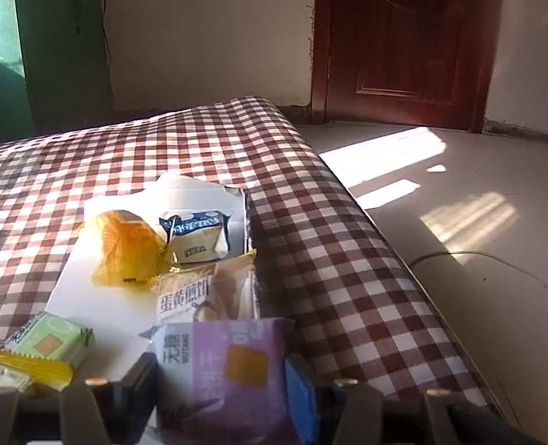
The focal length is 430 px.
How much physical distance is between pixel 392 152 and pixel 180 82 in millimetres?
912

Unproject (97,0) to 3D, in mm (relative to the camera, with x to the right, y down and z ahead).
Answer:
(-606, -823, 1296)

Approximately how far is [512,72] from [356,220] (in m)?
2.02

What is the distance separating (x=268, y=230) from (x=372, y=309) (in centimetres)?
13.8

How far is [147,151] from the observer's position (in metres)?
0.56

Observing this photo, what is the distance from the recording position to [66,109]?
3.647 feet

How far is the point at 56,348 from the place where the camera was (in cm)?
23.7

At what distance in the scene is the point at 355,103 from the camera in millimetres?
1866

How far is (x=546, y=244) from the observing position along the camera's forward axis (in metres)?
1.22

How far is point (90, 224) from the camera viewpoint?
0.40 metres

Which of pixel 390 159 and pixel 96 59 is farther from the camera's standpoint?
pixel 390 159

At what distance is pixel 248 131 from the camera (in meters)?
0.63

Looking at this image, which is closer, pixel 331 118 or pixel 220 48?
pixel 220 48

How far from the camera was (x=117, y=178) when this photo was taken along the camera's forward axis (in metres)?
0.49

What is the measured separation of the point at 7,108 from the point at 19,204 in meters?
0.59

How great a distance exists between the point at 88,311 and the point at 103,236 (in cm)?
6.7

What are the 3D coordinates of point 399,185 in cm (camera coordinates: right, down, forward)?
(44.1, -13.3, 145.4)

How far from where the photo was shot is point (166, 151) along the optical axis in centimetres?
56.3

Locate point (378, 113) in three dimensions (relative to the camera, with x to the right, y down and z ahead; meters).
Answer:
(0.491, -0.508, 1.906)

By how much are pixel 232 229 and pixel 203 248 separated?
1.33 inches

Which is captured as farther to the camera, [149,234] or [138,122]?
[138,122]

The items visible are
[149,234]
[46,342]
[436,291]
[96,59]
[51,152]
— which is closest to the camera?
[46,342]

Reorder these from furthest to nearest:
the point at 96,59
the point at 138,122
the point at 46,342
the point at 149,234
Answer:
the point at 96,59 → the point at 138,122 → the point at 149,234 → the point at 46,342
